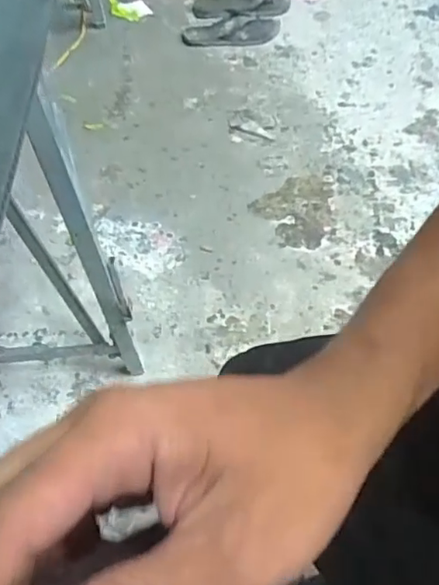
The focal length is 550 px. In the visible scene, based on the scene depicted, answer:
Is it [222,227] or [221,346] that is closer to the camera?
[221,346]

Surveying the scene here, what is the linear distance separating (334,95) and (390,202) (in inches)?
15.51

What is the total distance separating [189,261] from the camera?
1.20 m

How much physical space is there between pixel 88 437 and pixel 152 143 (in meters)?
1.38

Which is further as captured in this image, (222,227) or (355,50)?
(355,50)

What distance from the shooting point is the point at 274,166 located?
139.8 cm

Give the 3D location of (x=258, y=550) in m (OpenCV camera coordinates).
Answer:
(0.010, 0.068, 0.139)

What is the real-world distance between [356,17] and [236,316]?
3.801 feet

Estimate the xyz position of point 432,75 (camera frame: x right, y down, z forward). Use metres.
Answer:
(0.567, -0.574, 1.648)

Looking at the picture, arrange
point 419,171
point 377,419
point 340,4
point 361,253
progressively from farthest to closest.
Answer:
point 340,4 → point 419,171 → point 361,253 → point 377,419

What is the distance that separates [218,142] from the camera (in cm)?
144.1

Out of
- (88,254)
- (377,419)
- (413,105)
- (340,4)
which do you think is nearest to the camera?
(377,419)

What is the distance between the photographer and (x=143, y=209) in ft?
4.24

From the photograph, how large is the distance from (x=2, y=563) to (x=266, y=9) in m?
1.91

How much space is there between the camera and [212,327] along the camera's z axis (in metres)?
1.10

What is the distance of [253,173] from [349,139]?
0.27 m

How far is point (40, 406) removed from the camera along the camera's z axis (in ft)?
3.20

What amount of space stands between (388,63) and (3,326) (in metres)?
1.28

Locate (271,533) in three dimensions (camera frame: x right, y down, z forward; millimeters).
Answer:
(14, 65, 144)

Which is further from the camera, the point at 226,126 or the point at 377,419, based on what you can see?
the point at 226,126

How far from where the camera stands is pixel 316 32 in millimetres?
1751

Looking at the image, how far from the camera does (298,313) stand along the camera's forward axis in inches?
44.29

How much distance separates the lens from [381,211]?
132.5 cm
